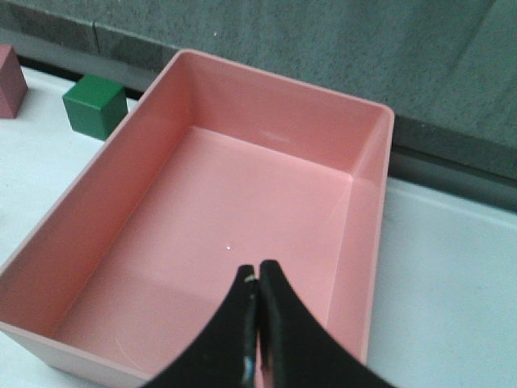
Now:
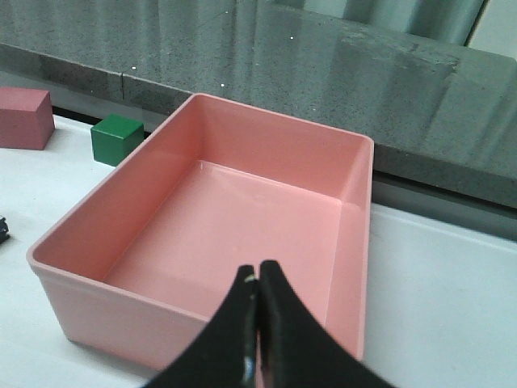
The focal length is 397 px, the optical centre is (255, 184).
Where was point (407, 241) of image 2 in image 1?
[424, 225]
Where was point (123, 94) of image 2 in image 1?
[99, 47]
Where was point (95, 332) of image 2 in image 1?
[70, 369]
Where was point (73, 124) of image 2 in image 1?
[49, 82]
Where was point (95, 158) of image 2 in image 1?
[74, 129]
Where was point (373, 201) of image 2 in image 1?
[388, 176]
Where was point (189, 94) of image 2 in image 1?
[174, 50]
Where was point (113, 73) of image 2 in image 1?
[83, 22]
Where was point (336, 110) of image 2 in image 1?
[352, 65]
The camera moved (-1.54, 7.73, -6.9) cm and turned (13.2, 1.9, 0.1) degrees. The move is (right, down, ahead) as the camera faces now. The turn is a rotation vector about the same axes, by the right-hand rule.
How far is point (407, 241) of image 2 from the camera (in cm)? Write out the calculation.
Match in image 1: (424, 225)
Lens distortion: small
Corrected for the turn = (424, 225) rotated by (-13.2, -1.9, -0.1) degrees = (417, 320)
Disparity in y = 320 - 241 = 79 px
Pixels from centre = 320 - 184 = 136 px
Depth = (focal length · move down - pixels from centre · move ahead) / disparity = (397 · 7.73 - 136 · (-6.9)) / 79 = (3068.81 - (-938.4)) / 79 = 4007.21 / 79 = 50.7 cm
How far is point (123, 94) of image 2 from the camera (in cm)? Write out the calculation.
Match in image 1: (99, 47)
Lens distortion: small
Corrected for the turn = (99, 47) rotated by (-13.2, -1.9, -0.1) degrees = (92, 143)
Disparity in y = 143 - 94 = 49 px
Pixels from centre = 143 - 184 = -41 px
Depth = (focal length · move down - pixels from centre · move ahead) / disparity = (397 · 7.73 - (-41) · (-6.9)) / 49 = (3068.81 - 282.9) / 49 = 2785.91 / 49 = 56.9 cm
